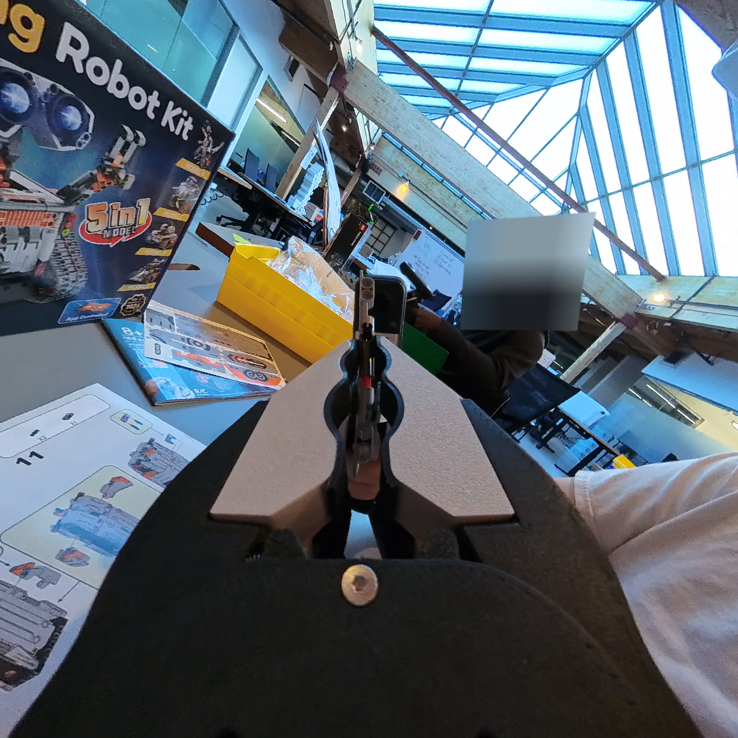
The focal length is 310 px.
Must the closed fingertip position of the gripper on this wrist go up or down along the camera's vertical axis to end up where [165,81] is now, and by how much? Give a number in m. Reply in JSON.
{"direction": "up", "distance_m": 0.183}

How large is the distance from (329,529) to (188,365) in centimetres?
22.6

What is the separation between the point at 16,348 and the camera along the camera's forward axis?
23.5 cm

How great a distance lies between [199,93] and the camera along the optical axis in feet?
15.750

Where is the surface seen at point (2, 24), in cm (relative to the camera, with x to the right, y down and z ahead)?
(-16.4, -15.5, 13.9)

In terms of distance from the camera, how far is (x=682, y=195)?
4862 millimetres

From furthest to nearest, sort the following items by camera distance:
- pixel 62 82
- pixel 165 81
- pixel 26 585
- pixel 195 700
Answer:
pixel 165 81 → pixel 62 82 → pixel 26 585 → pixel 195 700

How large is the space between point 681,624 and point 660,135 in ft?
22.969

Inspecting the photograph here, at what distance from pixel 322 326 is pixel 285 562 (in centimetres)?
47.8

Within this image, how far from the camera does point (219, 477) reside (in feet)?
0.237

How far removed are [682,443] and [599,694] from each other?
6.906 metres

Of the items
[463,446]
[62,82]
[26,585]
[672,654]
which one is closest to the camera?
[463,446]

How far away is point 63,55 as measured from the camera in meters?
0.161

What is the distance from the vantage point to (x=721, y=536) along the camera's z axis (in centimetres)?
27.3

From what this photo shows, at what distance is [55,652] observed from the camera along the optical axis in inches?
5.03

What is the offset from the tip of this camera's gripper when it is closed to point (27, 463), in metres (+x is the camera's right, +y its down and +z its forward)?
(-0.198, 0.069, 0.027)

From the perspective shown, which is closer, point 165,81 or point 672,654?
point 165,81

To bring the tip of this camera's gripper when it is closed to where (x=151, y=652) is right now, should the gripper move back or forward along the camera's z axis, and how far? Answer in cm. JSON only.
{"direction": "back", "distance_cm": 10.9}

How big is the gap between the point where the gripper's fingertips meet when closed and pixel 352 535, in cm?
21.8

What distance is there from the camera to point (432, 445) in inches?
3.15

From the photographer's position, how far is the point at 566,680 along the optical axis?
41 millimetres

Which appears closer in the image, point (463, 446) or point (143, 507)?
point (463, 446)

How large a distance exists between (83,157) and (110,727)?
0.941ft

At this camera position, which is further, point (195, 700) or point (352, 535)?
point (352, 535)

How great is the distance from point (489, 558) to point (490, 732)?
0.075 ft

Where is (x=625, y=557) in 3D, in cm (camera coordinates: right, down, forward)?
(27.0, 19.9, 32.7)

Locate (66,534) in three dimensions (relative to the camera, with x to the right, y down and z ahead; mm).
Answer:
(-159, 87, 163)
